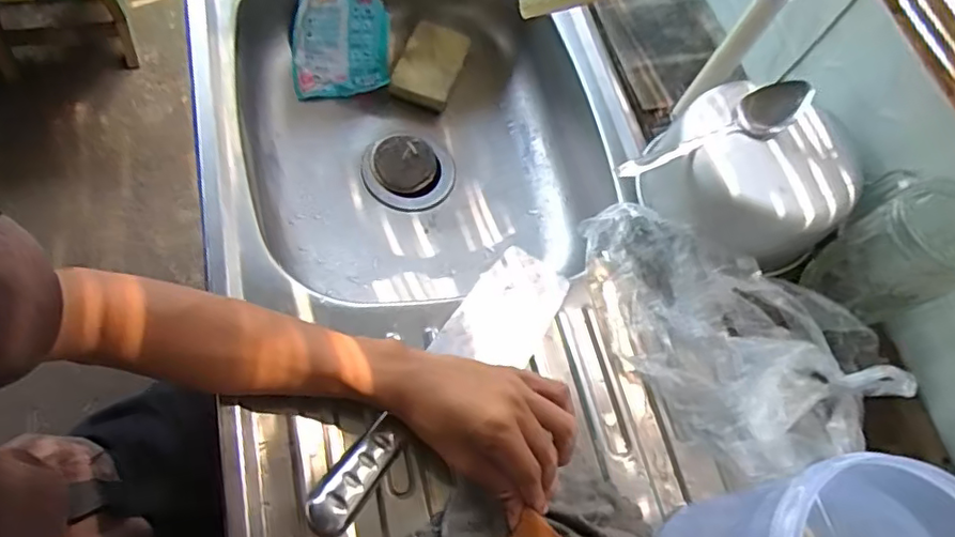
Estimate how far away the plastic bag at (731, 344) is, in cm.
51.0
